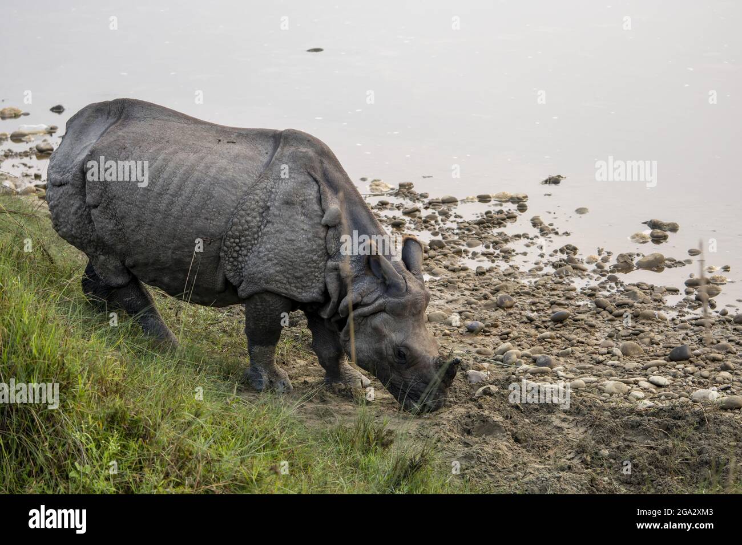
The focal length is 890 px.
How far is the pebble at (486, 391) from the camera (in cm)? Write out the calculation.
Edge pixels: (474, 392), (498, 389)
Physical size: about 19.7 cm
Size in pixels = sqrt((498 - 474)^2 + (392 - 389)^2) = 24 px
Distance from the camera = focal length * physical size / size in pixels = 890 * 19.7 / 24 = 730.5 cm
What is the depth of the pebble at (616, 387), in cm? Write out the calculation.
Edge pixels: (603, 388), (628, 388)
Physical size: about 21.3 cm
Size in pixels = 628 - 603 = 25 px
Distance from the camera = focal length * physical size / size in pixels = 890 * 21.3 / 25 = 758.3 cm
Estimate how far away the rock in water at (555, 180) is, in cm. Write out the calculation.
Edge pixels: (541, 181), (564, 178)
Physical size: about 32.5 cm
Size in pixels = sqrt((564 - 541)^2 + (181 - 178)^2) = 23 px
Distance from the camera = focal length * physical size / size in pixels = 890 * 32.5 / 23 = 1257.6 cm
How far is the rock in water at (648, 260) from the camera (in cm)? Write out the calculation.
Edge pixels: (636, 264), (665, 259)
Physical size: about 34.3 cm
Size in pixels = sqrt((665 - 636)^2 + (264 - 259)^2) = 29 px
Distance from the camera = focal length * physical size / size in pixels = 890 * 34.3 / 29 = 1052.7 cm
